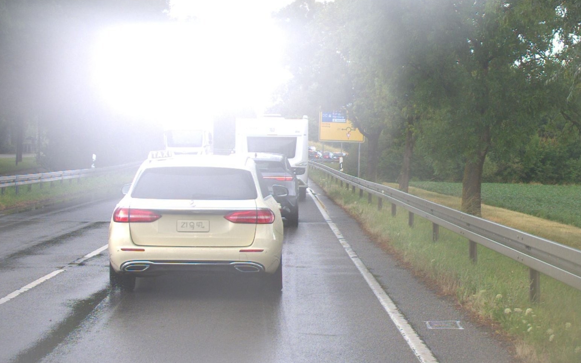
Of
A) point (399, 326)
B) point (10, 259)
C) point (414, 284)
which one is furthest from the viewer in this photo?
point (10, 259)

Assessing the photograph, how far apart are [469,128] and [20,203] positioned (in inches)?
471

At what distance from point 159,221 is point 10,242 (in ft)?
27.6

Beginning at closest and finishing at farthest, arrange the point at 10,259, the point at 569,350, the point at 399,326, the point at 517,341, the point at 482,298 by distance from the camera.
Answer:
the point at 569,350 → the point at 517,341 → the point at 399,326 → the point at 482,298 → the point at 10,259

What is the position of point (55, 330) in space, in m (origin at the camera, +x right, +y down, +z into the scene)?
(-1.96, 1.23, 10.71)

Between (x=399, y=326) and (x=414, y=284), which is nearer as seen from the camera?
(x=399, y=326)

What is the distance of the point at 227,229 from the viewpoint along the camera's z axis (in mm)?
12631

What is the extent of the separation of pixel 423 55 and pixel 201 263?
81.3 feet

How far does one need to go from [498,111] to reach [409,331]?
2357 cm

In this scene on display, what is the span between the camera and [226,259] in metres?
12.6

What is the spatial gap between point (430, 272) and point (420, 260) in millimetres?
1318

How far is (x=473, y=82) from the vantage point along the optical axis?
109 feet

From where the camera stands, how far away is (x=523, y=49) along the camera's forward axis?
3261 cm

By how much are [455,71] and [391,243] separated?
56.3 feet

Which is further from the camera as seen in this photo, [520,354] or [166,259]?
[166,259]

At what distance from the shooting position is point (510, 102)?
1333 inches

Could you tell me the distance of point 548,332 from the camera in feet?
31.4

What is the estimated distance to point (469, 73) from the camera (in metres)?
33.4

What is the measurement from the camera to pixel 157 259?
12584 mm

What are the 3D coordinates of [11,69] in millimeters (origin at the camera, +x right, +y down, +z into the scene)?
(-14380, -5732, 66118)

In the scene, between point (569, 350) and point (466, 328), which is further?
point (466, 328)

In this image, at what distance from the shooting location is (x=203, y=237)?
1267 centimetres

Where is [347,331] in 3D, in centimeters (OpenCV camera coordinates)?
(49, 127, 1093)
